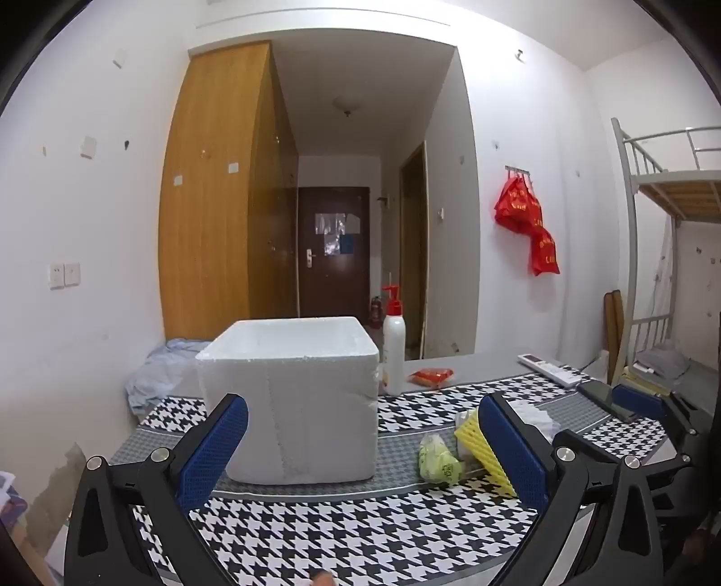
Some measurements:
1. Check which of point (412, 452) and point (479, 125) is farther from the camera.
Point (479, 125).
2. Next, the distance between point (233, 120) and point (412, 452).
1.75 m.
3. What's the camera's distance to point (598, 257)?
1.55 m.
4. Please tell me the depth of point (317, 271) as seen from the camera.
3.91 m.
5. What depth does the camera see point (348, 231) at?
3.86 m.
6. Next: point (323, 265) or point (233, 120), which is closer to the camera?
Point (233, 120).
